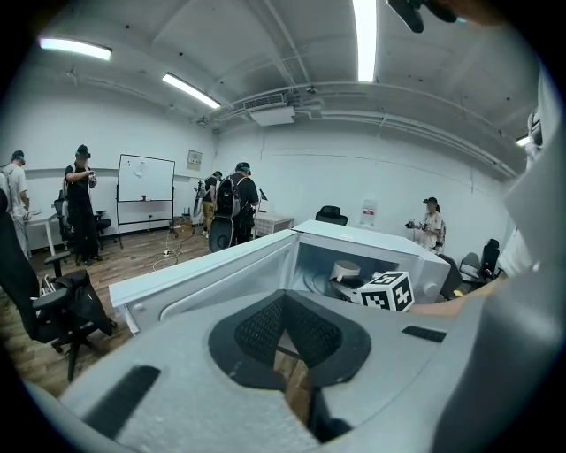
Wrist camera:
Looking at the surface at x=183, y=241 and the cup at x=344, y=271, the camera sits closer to the cup at x=344, y=271.
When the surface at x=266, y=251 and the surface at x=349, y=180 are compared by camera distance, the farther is the surface at x=349, y=180.
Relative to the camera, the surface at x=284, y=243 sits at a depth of 0.30 m.
